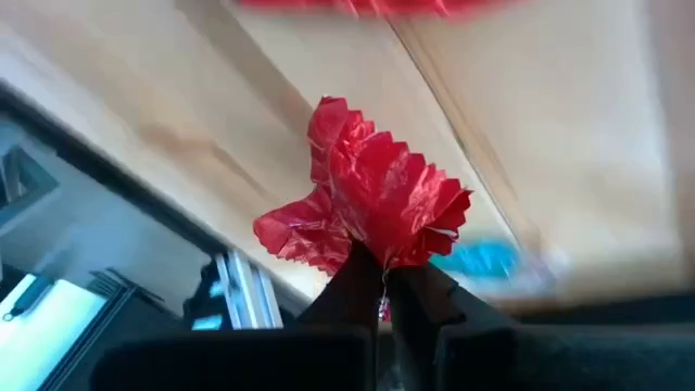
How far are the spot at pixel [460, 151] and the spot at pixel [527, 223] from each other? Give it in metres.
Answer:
About 0.046 metres
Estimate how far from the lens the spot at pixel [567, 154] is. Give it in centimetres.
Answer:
About 11.3 centimetres
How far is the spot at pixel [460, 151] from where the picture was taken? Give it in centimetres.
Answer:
About 11.8 centimetres
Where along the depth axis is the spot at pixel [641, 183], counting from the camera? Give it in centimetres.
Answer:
About 11.6 centimetres
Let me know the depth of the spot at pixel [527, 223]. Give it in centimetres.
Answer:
About 13.9 centimetres
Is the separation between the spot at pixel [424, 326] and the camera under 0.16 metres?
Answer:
Yes
